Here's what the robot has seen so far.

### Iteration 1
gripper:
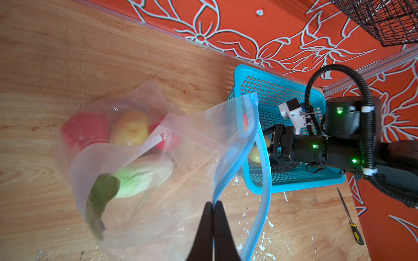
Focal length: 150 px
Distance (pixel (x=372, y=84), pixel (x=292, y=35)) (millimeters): 465
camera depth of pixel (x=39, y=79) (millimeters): 257
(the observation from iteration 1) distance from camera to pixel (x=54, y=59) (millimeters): 274
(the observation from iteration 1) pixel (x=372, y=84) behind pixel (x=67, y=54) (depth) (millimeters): 332

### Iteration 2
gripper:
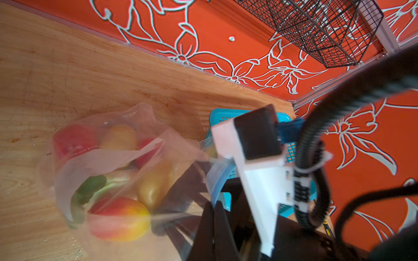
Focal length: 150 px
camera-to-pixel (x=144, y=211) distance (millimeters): 209
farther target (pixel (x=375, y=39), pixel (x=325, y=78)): pixel (x=325, y=78)
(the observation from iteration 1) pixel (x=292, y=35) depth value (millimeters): 464
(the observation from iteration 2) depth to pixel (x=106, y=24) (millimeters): 386
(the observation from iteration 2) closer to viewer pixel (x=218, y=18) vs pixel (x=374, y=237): pixel (x=218, y=18)
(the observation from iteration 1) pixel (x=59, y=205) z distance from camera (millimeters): 227
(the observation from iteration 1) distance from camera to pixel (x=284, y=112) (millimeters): 358
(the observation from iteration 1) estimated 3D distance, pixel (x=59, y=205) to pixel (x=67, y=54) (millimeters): 256
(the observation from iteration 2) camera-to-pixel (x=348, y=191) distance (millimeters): 636
